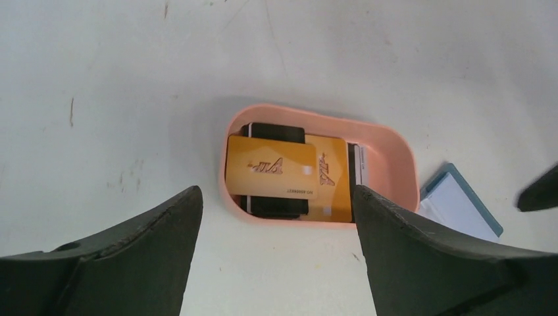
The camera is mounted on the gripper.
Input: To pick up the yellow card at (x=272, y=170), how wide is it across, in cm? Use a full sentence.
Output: To grasp the yellow card at (x=272, y=170), the gripper must open about 5.3cm.
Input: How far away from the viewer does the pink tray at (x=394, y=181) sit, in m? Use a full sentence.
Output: From where the picture was taken, the pink tray at (x=394, y=181) is about 0.303m away.
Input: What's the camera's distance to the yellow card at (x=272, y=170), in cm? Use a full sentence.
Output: Looking through the camera, the yellow card at (x=272, y=170) is about 26.0cm away.
